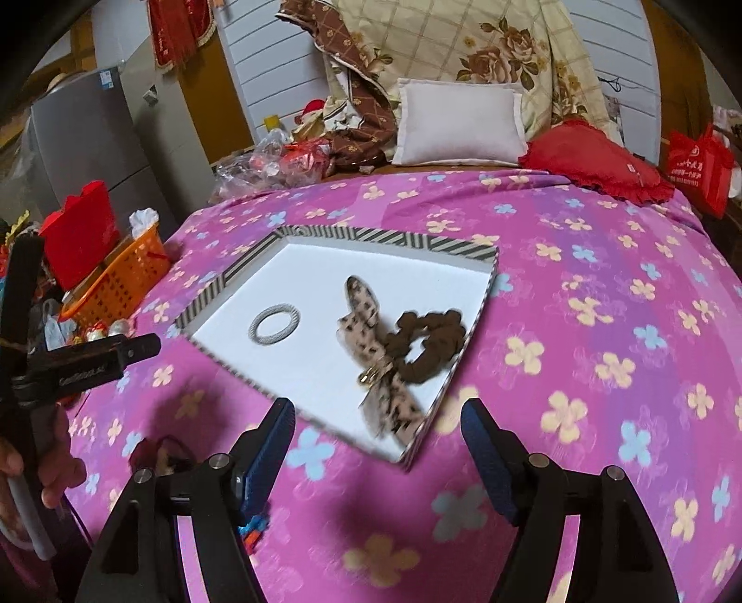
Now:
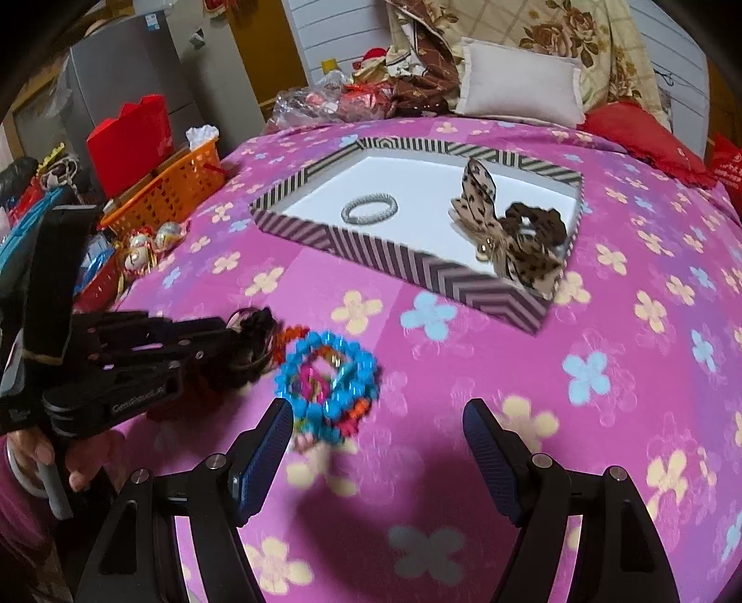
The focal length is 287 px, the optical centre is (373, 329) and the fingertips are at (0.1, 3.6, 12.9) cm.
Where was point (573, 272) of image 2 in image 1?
[469, 386]
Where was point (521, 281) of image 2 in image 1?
[392, 424]
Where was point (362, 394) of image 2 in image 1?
[253, 529]
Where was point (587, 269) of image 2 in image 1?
[488, 379]
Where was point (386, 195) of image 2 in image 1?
[289, 305]
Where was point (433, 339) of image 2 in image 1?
[311, 479]
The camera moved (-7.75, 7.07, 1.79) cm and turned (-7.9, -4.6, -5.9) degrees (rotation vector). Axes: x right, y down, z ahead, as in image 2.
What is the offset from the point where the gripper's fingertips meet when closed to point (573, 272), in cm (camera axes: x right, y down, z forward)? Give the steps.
Match in image 1: (469, 386)
Lens distortion: too large to triangulate
Depth by eye ≈ 19.0 cm
Right of the camera ≈ 16.4 cm
Down from the camera ≈ -4.7 cm
Offset = (right, down, depth) - fingertips = (16.4, -4.7, 19.0) - (0.1, 3.6, 12.9) = (16.3, -8.3, 6.1) cm
Is that point where the fingertips would close? no
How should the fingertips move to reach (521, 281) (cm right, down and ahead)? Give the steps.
Match in image 1: (392, 424)
Lens distortion: too large to triangulate
Depth by eye ≈ 17.2 cm
Right of the camera ≈ 9.9 cm
Down from the camera ≈ -3.2 cm
Offset = (right, down, depth) - fingertips = (9.9, -3.2, 17.2) - (0.1, 3.6, 12.9) = (9.8, -6.8, 4.3) cm
Is that point where the fingertips would close? no
